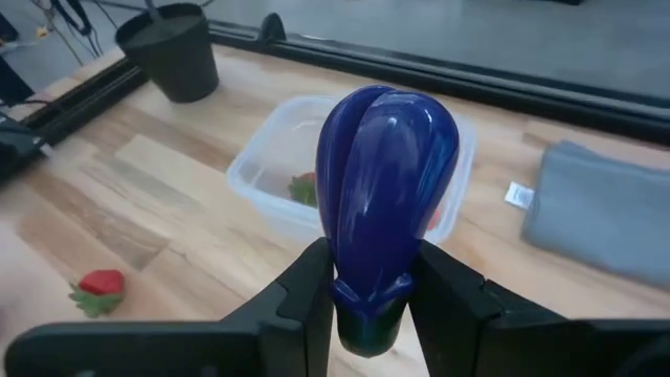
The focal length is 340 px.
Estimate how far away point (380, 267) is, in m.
0.08
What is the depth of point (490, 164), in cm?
34.6
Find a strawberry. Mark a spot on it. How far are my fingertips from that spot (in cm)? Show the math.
Where the fingertips would meet: at (369, 248), depth ≈ 10.9 cm
Strawberry: at (98, 292), depth ≈ 28.7 cm
Forward = object depth − fingertip depth = 28.7 − 10.9 = 17.8 cm
Right of the fingertips ≈ -21.3 cm
Down from the fingertips ≈ 6.8 cm
Straight-line distance = √(forward² + right² + down²) = √(17.8² + (-21.3)² + 6.8²) = 28.6 cm
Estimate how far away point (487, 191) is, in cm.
32.6
